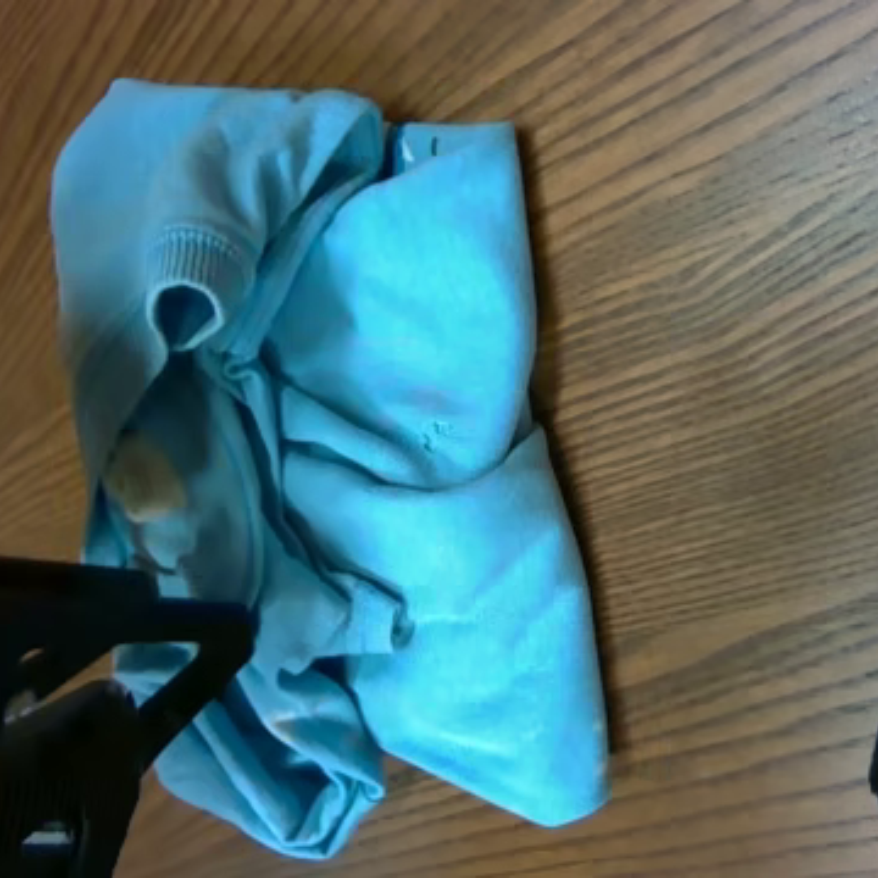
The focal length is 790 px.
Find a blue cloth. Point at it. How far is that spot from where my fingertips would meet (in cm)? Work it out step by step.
Where the fingertips would meet: pixel (506, 726), depth: about 9.5 cm
Blue cloth: pixel (296, 254), depth: about 21.9 cm
Forward = object depth - fingertip depth = 21.9 - 9.5 = 12.4 cm
Right of the fingertips: about -5.8 cm
Down from the fingertips: about -8.5 cm
Total distance = sqrt(forward^2 + right^2 + down^2) = sqrt(12.4^2 + (-5.8)^2 + (-8.5)^2) = 16.1 cm
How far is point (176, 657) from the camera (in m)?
0.226
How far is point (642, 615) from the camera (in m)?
0.231
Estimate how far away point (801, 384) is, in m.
0.193
